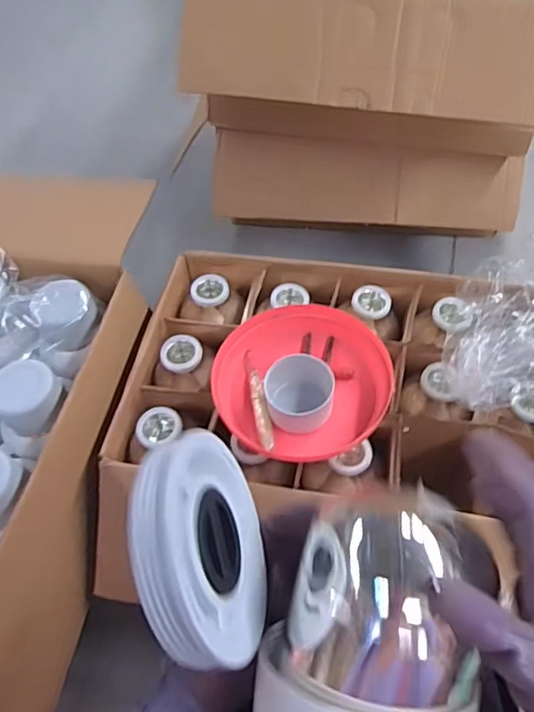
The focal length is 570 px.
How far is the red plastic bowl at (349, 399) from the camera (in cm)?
76.3
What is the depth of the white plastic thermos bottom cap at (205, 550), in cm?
33.3
